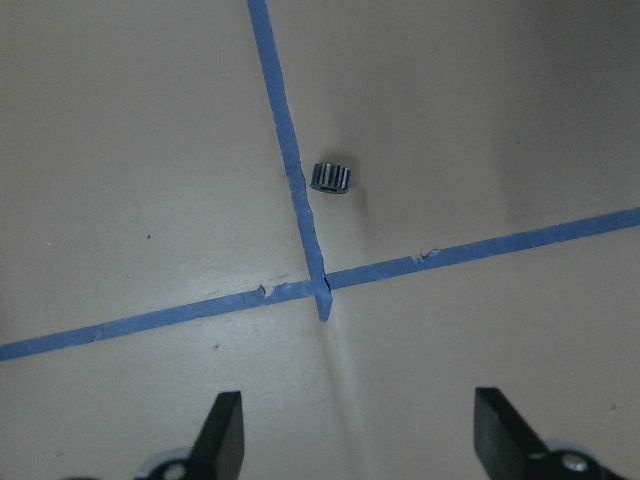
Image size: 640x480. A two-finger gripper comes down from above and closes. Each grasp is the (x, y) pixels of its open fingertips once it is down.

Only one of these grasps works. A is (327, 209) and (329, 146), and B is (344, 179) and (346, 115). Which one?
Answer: A

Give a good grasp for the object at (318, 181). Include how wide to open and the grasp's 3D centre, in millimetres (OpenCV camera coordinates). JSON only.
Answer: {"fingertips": [[328, 209], [330, 146]], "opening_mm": 35, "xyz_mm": [4, -35, 262]}

